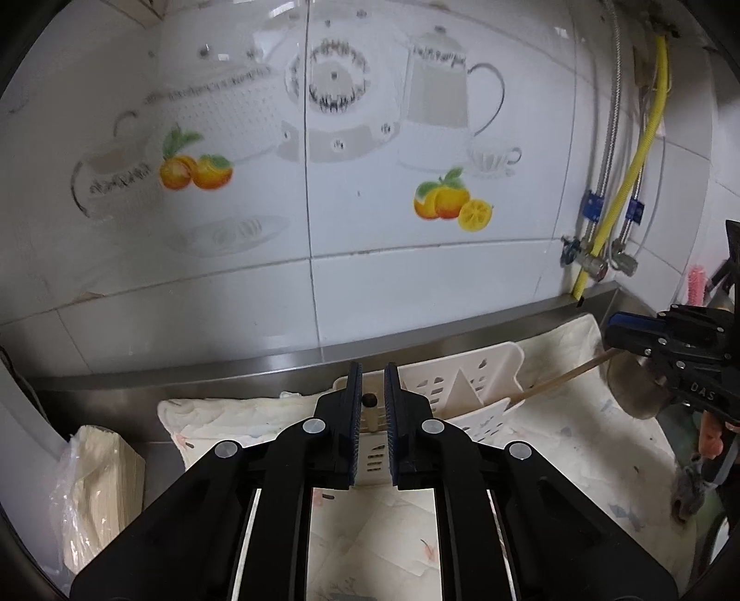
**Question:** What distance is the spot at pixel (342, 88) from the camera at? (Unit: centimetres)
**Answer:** 18.1 centimetres

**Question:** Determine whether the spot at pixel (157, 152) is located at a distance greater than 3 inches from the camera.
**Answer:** Yes

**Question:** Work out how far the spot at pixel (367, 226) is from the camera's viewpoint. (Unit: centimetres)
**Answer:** 25.7 centimetres

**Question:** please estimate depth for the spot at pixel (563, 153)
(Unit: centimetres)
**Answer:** 27.1 centimetres

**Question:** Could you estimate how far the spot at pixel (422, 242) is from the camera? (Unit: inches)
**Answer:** 11.2 inches

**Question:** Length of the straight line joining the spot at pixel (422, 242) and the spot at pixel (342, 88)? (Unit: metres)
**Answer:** 0.169 metres

